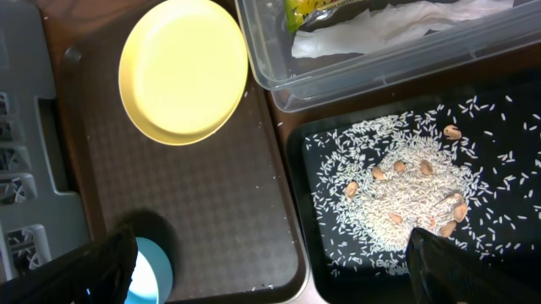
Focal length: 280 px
**The yellow plate at [183, 70] — how far ahead of the fingertips along the approach axis (m)? Reply in plain English.**
Approximately 0.297 metres.

**How far in the gripper's pointing direction does the black tray at [356, 286] lie beyond the fingertips (m)? Reply in plain English.**
0.137 metres from the fingertips.

**Is the yellow plate at [183, 70] to the gripper's left or to its right? Reply in plain English.**
Going by the photo, left.

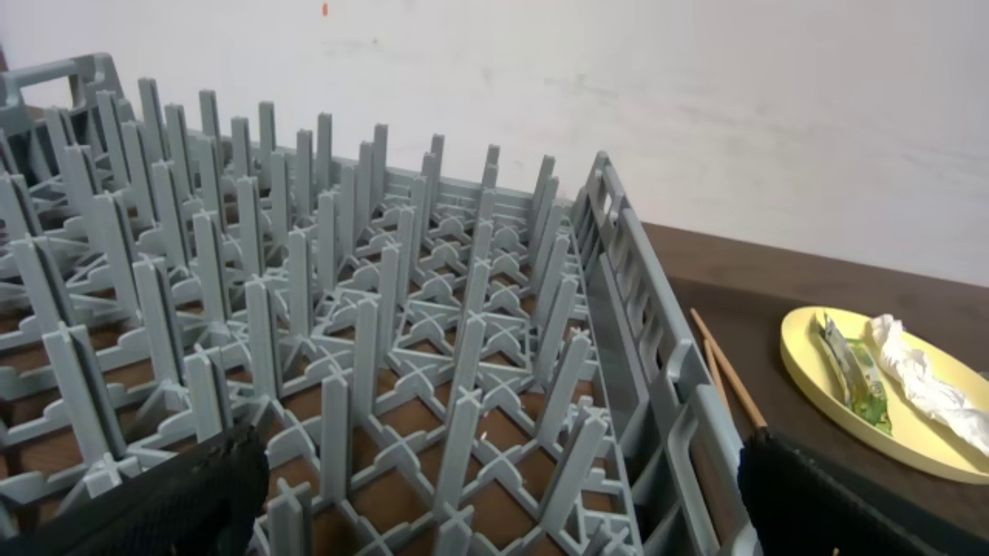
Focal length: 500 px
**The plate at [921, 445] — how far ahead of the fingertips along the approach axis (m)? Reply in plain English.**
Approximately 0.201 metres.

**Is the plate at [921, 445] to the gripper's left or to its right? Reply in plain English.**
Going by the photo, right.

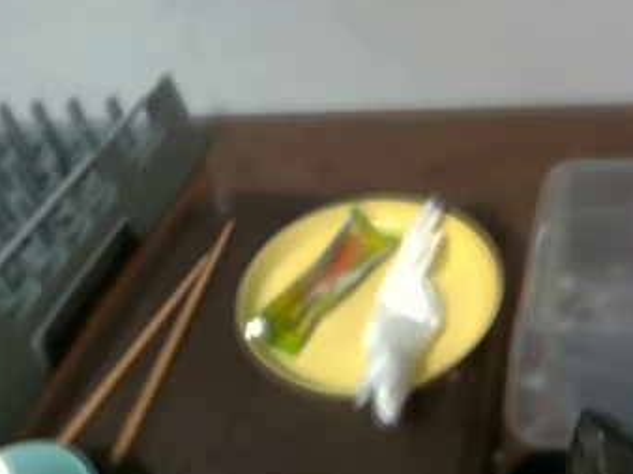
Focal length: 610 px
**The plate at [326, 368] — how far ahead of the fingertips along the approach axis (m)? Reply in plain English.**
Approximately 0.264 metres.

**Is the plate at [326, 368] to the gripper's left or to its right? Reply in plain English.**
Going by the photo, right.

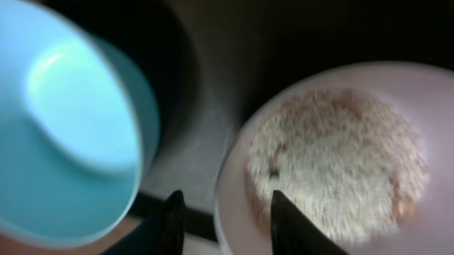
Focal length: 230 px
**The white bowl at [413, 86] — how far ahead of the fingertips along the approach axis (m)? Reply in plain English.**
Approximately 0.036 metres.

**Is the white bowl at [413, 86] to the gripper's left or to its right? Reply in plain English.**
Going by the photo, right.

